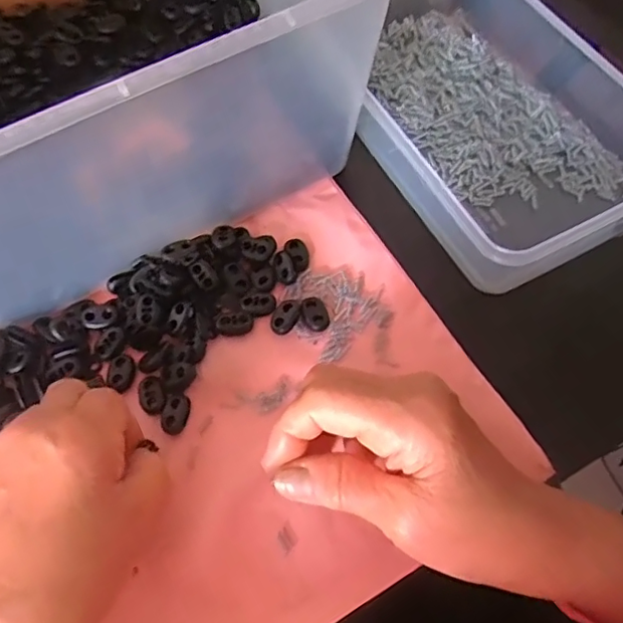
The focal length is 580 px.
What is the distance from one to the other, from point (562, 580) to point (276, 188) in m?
0.26

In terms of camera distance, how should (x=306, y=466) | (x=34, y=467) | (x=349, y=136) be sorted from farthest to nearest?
1. (x=349, y=136)
2. (x=306, y=466)
3. (x=34, y=467)

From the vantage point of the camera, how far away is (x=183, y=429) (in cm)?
31.6

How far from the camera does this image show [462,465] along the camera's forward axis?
0.22m

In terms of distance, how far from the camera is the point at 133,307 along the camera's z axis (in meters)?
0.34

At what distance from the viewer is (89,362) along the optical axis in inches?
13.12

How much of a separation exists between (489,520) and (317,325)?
0.15 metres

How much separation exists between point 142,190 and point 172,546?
0.21 m

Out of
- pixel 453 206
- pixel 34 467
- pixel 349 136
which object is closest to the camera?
pixel 34 467

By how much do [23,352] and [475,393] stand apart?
251 millimetres

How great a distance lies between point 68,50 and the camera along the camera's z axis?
424mm

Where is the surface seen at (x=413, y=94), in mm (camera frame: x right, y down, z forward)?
(70, -149, 399)

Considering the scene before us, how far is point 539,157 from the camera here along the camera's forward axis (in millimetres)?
374

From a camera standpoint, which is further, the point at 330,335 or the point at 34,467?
the point at 330,335

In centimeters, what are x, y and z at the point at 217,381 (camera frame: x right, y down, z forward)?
(-5.3, 3.9, 32.6)

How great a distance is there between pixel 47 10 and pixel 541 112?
1.186 ft

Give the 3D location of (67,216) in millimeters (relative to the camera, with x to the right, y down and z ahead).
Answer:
(-150, -59, 359)

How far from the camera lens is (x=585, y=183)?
0.36m

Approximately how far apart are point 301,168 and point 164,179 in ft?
0.29

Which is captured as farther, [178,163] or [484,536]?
[178,163]

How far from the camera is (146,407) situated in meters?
0.32

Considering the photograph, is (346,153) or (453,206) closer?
(453,206)

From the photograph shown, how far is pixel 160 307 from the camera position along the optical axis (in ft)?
1.10
